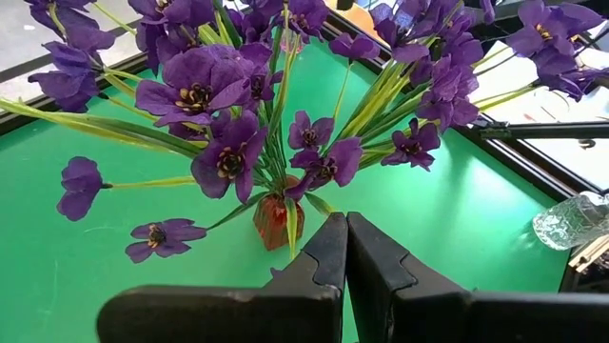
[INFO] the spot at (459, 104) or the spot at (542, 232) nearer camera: The spot at (459, 104)
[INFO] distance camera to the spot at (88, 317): 331 millimeters
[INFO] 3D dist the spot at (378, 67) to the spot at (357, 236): 611 millimeters
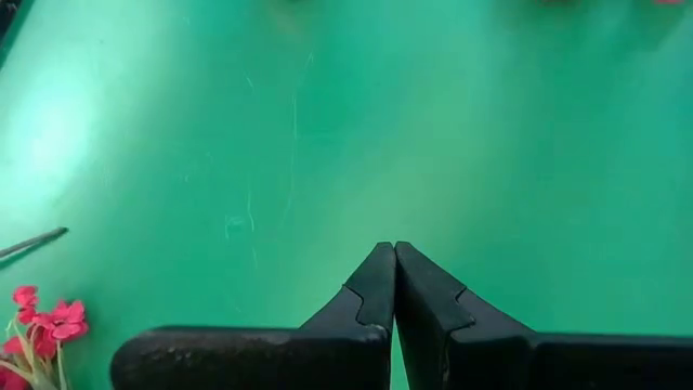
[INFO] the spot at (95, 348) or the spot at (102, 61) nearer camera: The spot at (95, 348)
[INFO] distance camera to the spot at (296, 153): 288 millimeters
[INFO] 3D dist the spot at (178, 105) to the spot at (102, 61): 128 millimeters
